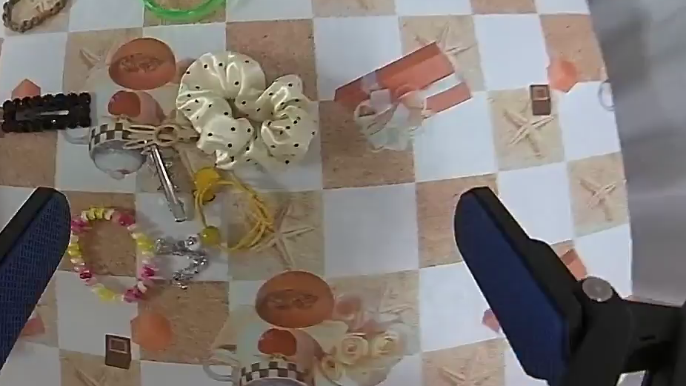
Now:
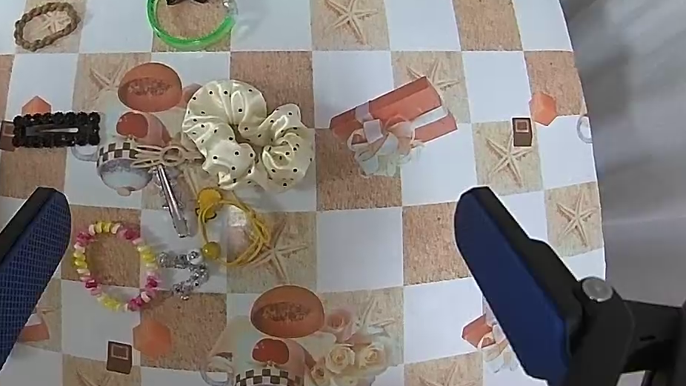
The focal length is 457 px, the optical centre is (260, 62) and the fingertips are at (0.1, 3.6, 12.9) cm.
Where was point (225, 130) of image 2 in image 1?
[220, 104]
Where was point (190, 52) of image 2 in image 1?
[184, 24]
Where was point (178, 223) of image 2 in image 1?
[174, 206]
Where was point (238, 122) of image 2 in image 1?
[234, 96]
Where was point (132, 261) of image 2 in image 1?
[128, 249]
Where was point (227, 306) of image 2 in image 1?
[230, 295]
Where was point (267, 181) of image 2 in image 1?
[268, 159]
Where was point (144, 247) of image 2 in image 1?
[139, 233]
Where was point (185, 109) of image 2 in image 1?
[179, 84]
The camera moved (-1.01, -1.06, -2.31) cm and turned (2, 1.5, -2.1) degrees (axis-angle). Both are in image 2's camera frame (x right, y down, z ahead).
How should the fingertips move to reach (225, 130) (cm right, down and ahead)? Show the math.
Same point in image 1: (220, 104)
Lens distortion: small
With the camera's turn undone = (220, 104) rotated by (-2, -1.5, 2.1) degrees = (206, 119)
Parallax in x = 206 - 225 = -19 px
Pixels from centre = 206 - 260 = -54 px
Depth = (focal length * move right - pixels from centre * move ahead) / parallax = (457 * (-1.01) - (-54) * (-2.31)) / (-19) = (-461.57 - 124.74) / (-19) = -586.31 / (-19) = 30.9 cm
Right of the camera = (x - centre x) * depth / focal length = (225 - 260) * 30.9 / 457 = -2.4 cm
Down from the camera = (y - centre y) * depth / focal length = (130 - 62) * 30.9 / 457 = 4.6 cm
From the fingertips = (right, down, depth) - fingertips = (-2.4, 4.6, 30.9) - (0.1, 3.6, 12.9) = (-2.5, 1.0, 18.0) cm
Between the fingers? no
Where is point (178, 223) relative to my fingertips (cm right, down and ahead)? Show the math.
Same point in image 1: (174, 206)
Lens distortion: small
With the camera's turn undone = (174, 206) rotated by (-2, -1.5, 2.1) degrees = (155, 221)
Parallax in x = 155 - 178 = -23 px
Pixels from centre = 155 - 260 = -105 px
Depth = (focal length * move right - pixels from centre * move ahead) / parallax = (457 * (-1.01) - (-105) * (-2.31)) / (-23) = (-461.57 - 242.55) / (-23) = -704.12 / (-23) = 30.6 cm
Right of the camera ≈ -5.9 cm
Down from the camera ≈ 11.4 cm
From the fingertips = (right, down, depth) - fingertips = (-5.9, 11.4, 30.6) - (0.1, 3.6, 12.9) = (-6.0, 7.8, 17.7) cm
Between the fingers? no
